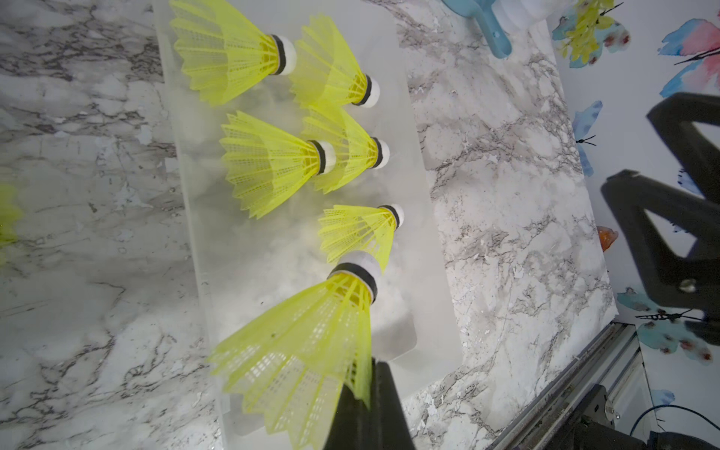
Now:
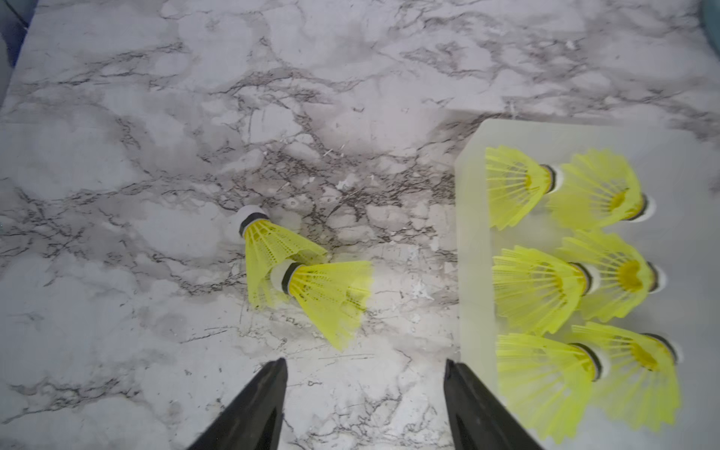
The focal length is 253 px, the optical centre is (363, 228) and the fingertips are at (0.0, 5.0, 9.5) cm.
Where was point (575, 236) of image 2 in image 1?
[311, 114]
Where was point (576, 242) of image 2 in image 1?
[314, 122]
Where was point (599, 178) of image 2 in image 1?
[322, 50]
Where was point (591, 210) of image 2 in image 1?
[321, 88]
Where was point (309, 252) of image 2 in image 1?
out of view
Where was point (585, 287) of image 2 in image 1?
[320, 166]
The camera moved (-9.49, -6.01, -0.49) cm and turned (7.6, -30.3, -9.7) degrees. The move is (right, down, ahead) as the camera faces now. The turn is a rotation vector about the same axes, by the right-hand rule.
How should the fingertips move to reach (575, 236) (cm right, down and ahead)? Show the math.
In image 1: (311, 114)
Lens distortion: small
With the camera's turn undone = (311, 114) rotated by (-7.6, 30.3, 9.7) degrees = (465, 153)
Disparity in x = 465 - 575 = -110 px
Pixels from centre = 465 - 363 = 102 px
Depth = (focal length * move right - pixels from centre * move ahead) / disparity = (253 * (-9.49) - 102 * (-0.49)) / (-110) = (-2400.97 - (-49.98)) / (-110) = -2350.99 / (-110) = 21.4 cm
Right of the camera = (x - centre x) * depth / focal length = (575 - 363) * 21.4 / 253 = 17.9 cm
Down from the camera = (y - centre y) * depth / focal length = (236 - 228) * 21.4 / 253 = 0.7 cm
From the fingertips = (right, down, depth) - fingertips = (17.9, 0.7, 21.4) - (0.0, 5.0, 9.5) = (17.9, -4.3, 11.9) cm
If I closed now, would that point be between the fingertips? no
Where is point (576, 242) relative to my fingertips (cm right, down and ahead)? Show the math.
In image 1: (314, 122)
Lens distortion: small
With the camera's turn undone = (314, 122) rotated by (-7.6, 30.3, 9.7) degrees = (467, 160)
Disparity in x = 467 - 576 = -109 px
Pixels from centre = 467 - 363 = 104 px
Depth = (focal length * move right - pixels from centre * move ahead) / disparity = (253 * (-9.49) - 104 * (-0.49)) / (-109) = (-2400.97 - (-50.96)) / (-109) = -2350.01 / (-109) = 21.6 cm
Right of the camera = (x - centre x) * depth / focal length = (576 - 363) * 21.6 / 253 = 18.2 cm
Down from the camera = (y - centre y) * depth / focal length = (242 - 228) * 21.6 / 253 = 1.2 cm
From the fingertips = (right, down, depth) - fingertips = (18.2, 1.2, 21.6) - (0.0, 5.0, 9.5) = (18.2, -3.8, 12.1) cm
If I closed now, would that point be between the fingertips? no
